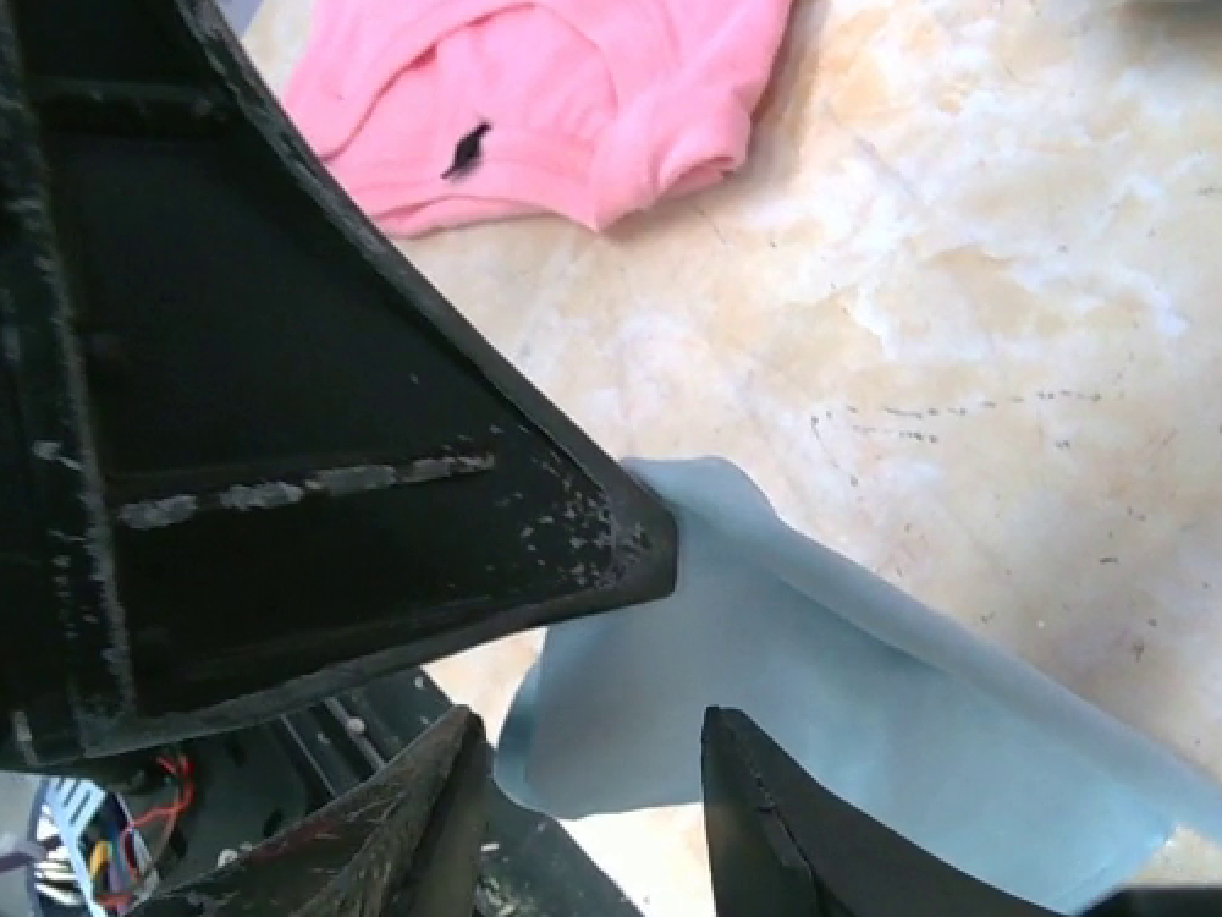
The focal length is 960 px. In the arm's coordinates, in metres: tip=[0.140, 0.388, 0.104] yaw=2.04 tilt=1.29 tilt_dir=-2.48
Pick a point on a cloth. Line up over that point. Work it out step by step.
Cloth: at (614, 103)
Where the gripper would land: (599, 724)
Offset right in the picture ≈ -0.039 m
Offset up in the picture ≈ 0.210 m
Picture right, in the arm's axes = (cos(yaw), sin(yaw)) = (cos(2.04), sin(2.04)) = (-0.452, 0.892)
Picture up, in the arm's axes = (-sin(yaw), cos(yaw)) = (-0.892, -0.452)
Move = offset right × picture right + offset up × picture up = -0.039 × (-0.452, 0.892) + 0.210 × (-0.892, -0.452) = (-0.170, -0.130) m
Target = tip + move = (0.140, 0.388) + (-0.170, -0.130) = (-0.030, 0.258) m
Distance to move = √((-0.170)² + (-0.130)²) = 0.214 m
Lined up before the move (within 0.02 m)? 0.214 ≥ 0.02, so no
